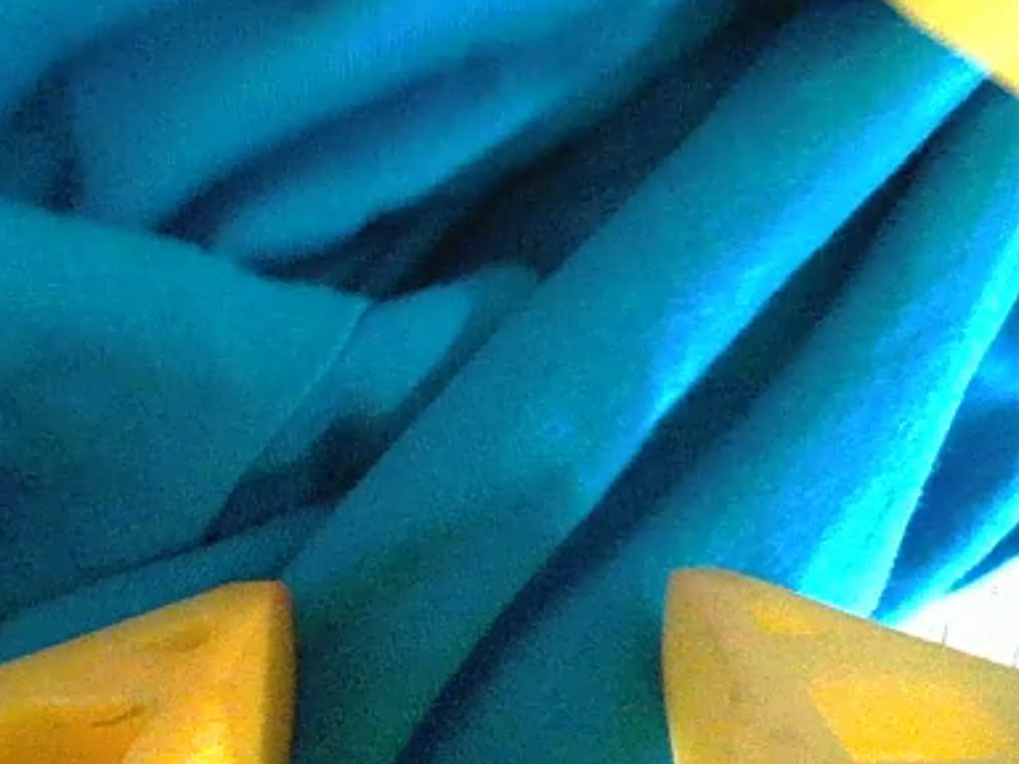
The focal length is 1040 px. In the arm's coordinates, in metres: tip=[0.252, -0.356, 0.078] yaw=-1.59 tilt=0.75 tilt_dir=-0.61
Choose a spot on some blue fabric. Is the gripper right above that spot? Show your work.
Blue fabric: at (500, 229)
Going straight down, the gripper lands at: (480, 629)
Gap right in the image ≈ 0.013 m
Gap up in the image ≈ 0.040 m
Image right, in the arm's axes = (cos(yaw), sin(yaw)) = (cos(-1.59), sin(-1.59)) = (-0.019, -1.000)
Image up, in the arm's axes = (-sin(yaw), cos(yaw)) = (1.000, -0.019)
Move = gap right × image right + gap up × image up = 0.013 × (-0.019, -1.000) + 0.040 × (1.000, -0.019) = (0.040, -0.014) m
New position = tip + move = (0.252, -0.356) + (0.040, -0.014) = (0.292, -0.370) m
Distance to move = √(0.040² + (-0.014)²) = 0.042 m
Lined up (within 0.02 m)? 0.042 ≥ 0.02, so no
